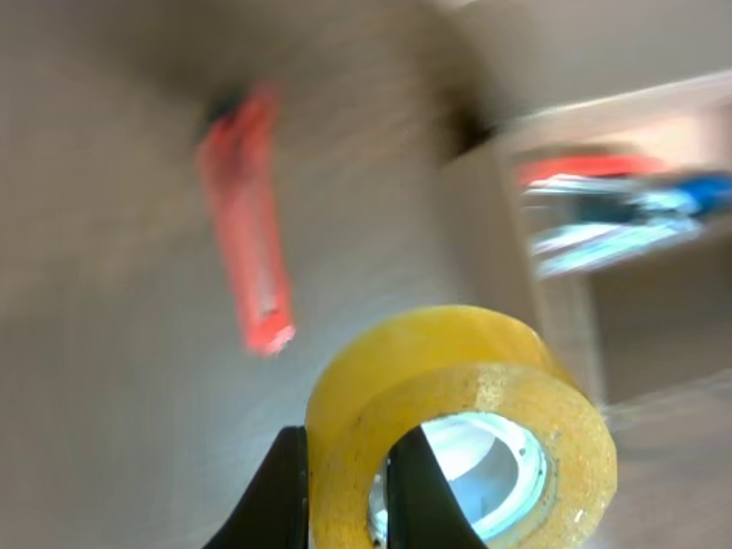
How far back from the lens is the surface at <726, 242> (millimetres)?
347 millimetres.

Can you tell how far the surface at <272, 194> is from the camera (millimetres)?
301 millimetres.

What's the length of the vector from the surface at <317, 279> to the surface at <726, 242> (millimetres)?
273 millimetres.

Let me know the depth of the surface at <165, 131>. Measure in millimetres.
290 millimetres.

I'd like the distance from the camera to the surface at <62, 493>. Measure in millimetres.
287 millimetres.

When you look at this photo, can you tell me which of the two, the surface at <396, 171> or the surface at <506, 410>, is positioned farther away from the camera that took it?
The surface at <396, 171>.

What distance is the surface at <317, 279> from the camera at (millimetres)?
308 millimetres.

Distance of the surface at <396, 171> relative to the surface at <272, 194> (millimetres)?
78 millimetres.

